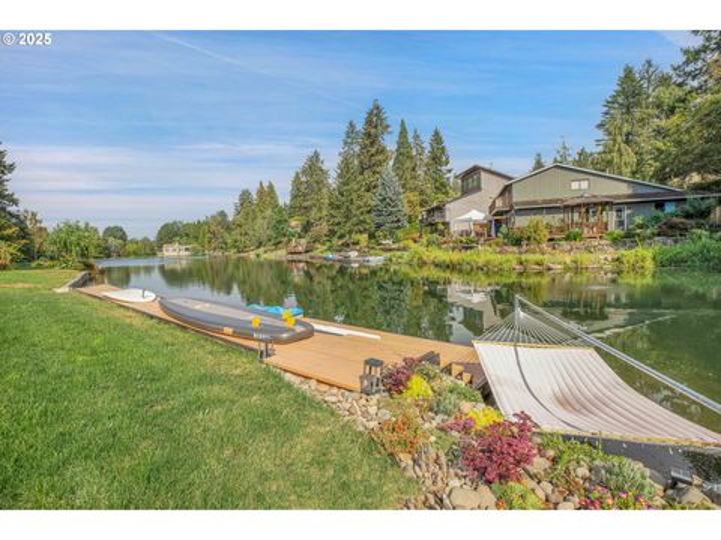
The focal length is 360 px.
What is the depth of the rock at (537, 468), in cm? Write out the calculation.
Opposite edges: (545, 457), (530, 475)
Actual size ≈ 19.7 cm
Size in the image = sqrt((545 - 530)^2 + (475 - 457)^2) = 23 px
Distance from the camera = focal length * actual size / size in the image = 360 * 19.7 / 23 = 308.3 cm
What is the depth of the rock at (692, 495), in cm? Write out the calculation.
Opposite edges: (675, 499), (715, 504)
Actual size ≈ 30.1 cm
Size in the image = sqrt((715 - 675)^2 + (504 - 499)^2) = 40 px
Distance from the camera = focal length * actual size / size in the image = 360 * 30.1 / 40 = 270.9 cm
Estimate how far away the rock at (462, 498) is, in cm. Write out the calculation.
Opposite edges: (448, 499), (480, 499)
Actual size ≈ 23.6 cm
Size in the image = 480 - 448 = 32 px
Distance from the camera = focal length * actual size / size in the image = 360 * 23.6 / 32 = 265.5 cm
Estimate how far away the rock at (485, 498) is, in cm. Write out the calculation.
Opposite edges: (486, 485), (486, 509)
Actual size ≈ 18.1 cm
Size in the image = 509 - 485 = 24 px
Distance from the camera = focal length * actual size / size in the image = 360 * 18.1 / 24 = 271.5 cm
